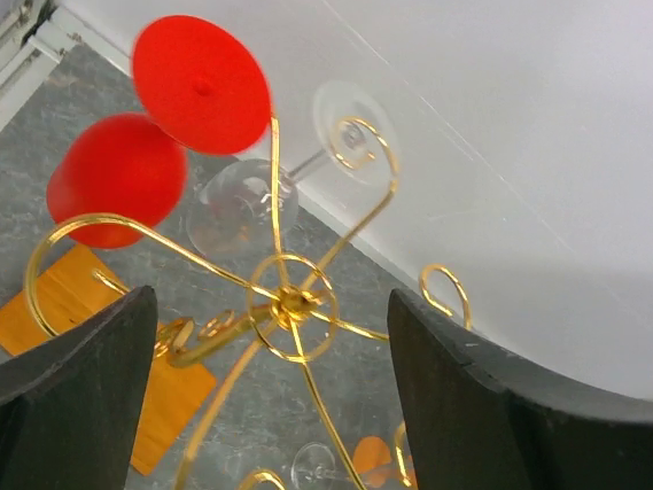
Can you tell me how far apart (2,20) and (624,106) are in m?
0.659

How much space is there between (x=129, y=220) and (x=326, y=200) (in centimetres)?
45.5

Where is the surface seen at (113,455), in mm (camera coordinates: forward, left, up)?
(107, 48, -47)

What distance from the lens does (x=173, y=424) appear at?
498mm

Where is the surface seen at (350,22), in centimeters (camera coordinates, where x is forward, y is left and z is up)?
(49.5, -2.3, 22.2)

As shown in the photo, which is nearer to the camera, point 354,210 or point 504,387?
point 504,387

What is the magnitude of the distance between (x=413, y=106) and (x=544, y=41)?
14.2 cm

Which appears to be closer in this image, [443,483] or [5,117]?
[443,483]

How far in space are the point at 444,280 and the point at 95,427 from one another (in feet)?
2.530

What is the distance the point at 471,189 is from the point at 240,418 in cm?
40.0

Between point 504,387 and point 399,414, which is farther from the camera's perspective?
point 399,414

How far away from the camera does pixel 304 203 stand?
0.719 metres

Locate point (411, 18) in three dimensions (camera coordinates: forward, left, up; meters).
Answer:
(0.477, -0.080, 0.216)

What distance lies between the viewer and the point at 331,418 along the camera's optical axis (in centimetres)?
65.6

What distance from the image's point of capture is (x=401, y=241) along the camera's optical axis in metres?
0.779

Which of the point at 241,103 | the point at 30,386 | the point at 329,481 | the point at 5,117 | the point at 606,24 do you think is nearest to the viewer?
the point at 30,386

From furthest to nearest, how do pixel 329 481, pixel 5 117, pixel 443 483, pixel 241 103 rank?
pixel 329 481, pixel 5 117, pixel 241 103, pixel 443 483

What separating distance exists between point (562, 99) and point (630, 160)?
112mm

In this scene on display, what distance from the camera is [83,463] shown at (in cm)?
9.0

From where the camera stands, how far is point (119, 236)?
1.085ft

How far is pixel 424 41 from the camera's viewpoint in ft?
1.622

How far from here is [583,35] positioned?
0.456m

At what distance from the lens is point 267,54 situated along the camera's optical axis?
55.1 cm
